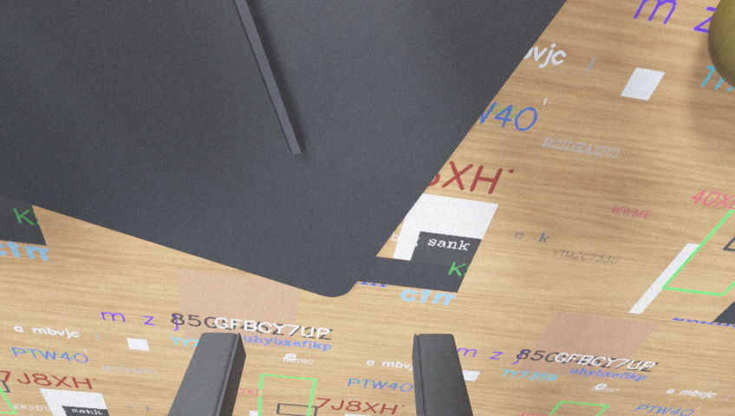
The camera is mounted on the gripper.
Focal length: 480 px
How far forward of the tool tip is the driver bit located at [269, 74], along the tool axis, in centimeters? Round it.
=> 9
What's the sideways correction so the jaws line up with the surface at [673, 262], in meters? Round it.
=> right 0.16
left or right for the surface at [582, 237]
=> right
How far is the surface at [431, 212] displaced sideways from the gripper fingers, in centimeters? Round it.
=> right 4
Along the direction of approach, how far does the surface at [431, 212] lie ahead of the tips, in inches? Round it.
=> 4
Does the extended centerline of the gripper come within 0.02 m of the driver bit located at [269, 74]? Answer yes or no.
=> no
